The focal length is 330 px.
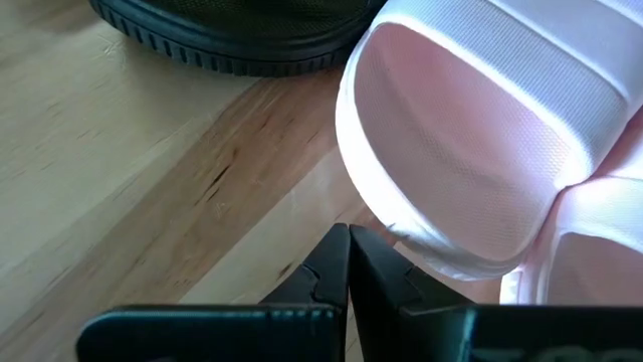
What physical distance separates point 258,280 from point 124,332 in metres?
0.080

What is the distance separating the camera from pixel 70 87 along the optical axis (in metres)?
0.123

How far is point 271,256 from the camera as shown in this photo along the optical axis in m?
0.116

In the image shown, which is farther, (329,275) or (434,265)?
(434,265)

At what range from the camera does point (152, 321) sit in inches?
1.34

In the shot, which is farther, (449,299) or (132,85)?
(132,85)

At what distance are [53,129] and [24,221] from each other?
0.034 m

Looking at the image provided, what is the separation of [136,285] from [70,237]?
27 millimetres

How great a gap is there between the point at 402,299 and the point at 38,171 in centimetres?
12.7

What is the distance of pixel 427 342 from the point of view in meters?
0.048

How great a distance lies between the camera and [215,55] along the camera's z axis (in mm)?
113

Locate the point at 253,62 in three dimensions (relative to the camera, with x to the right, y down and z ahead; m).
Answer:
(-0.026, -0.044, 0.119)

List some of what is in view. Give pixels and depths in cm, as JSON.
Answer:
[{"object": "black slide", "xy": [241, 30], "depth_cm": 11.3}]

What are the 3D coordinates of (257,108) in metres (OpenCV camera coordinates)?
(-0.028, -0.031, 0.136)

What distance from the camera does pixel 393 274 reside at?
0.229 ft

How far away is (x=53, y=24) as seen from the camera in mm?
130

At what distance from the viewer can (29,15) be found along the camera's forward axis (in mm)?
130
